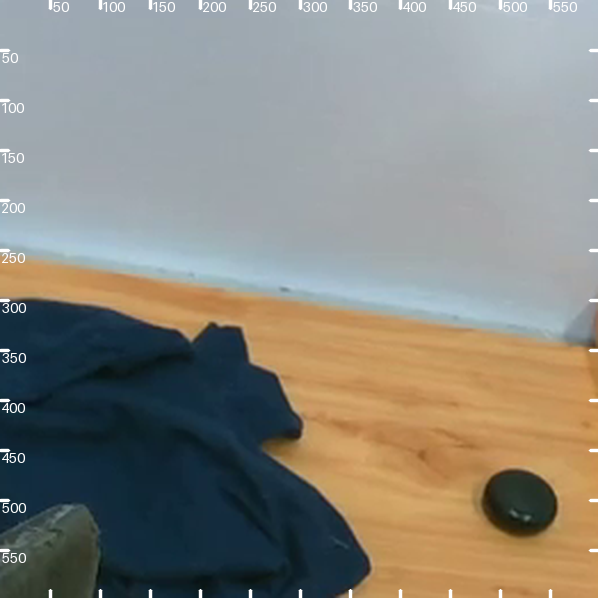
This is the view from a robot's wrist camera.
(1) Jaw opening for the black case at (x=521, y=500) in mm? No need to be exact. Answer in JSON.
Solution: {"answer_mm": 50}
